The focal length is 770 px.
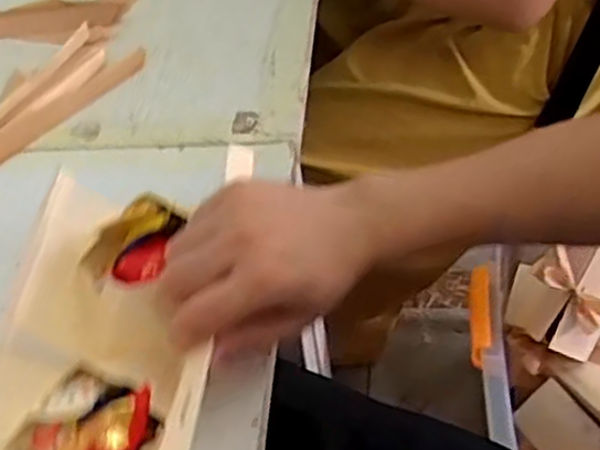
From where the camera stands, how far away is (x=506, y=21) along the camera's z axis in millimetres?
791

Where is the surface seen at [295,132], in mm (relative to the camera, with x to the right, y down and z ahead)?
(-4, -75, 632)

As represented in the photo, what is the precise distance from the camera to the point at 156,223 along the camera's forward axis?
511 millimetres

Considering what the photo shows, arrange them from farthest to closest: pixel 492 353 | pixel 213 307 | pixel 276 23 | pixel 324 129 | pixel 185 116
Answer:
pixel 324 129 → pixel 492 353 → pixel 276 23 → pixel 185 116 → pixel 213 307

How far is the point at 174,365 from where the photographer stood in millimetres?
444

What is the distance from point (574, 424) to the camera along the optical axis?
86.4 centimetres

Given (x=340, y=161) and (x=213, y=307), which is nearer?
(x=213, y=307)

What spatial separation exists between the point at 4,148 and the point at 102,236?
0.21m

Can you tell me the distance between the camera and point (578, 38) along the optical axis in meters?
0.88

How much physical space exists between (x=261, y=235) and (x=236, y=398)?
11.1cm

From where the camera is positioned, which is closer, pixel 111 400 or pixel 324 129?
pixel 111 400

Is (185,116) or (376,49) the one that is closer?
(185,116)

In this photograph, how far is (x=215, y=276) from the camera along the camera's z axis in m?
0.43

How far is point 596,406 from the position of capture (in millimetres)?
845

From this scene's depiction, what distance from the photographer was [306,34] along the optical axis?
2.324 ft

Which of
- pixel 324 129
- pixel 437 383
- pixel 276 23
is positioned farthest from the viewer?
pixel 437 383

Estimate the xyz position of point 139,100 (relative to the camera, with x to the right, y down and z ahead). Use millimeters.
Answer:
(-139, -107, 664)

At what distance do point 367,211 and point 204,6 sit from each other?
367 mm

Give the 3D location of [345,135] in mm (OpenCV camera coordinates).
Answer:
(55, -109, 941)

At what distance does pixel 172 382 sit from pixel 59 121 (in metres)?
0.33

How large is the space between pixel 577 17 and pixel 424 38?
171 millimetres

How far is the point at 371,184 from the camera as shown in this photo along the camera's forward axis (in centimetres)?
49.1

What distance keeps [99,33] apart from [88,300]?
1.111 feet
